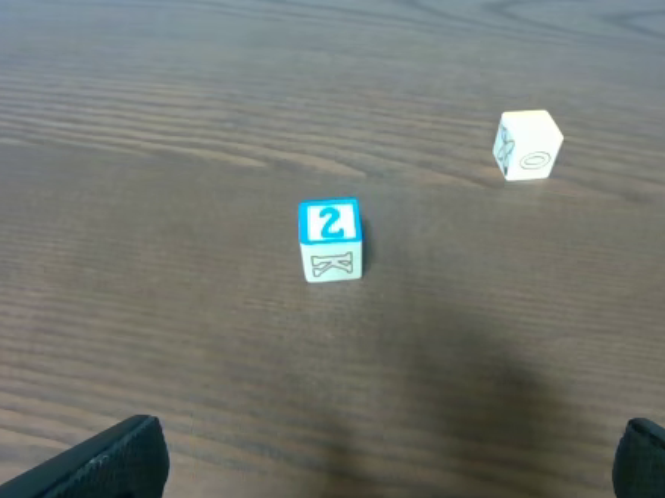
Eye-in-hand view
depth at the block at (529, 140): 29.0 cm
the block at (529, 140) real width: 4.0 cm
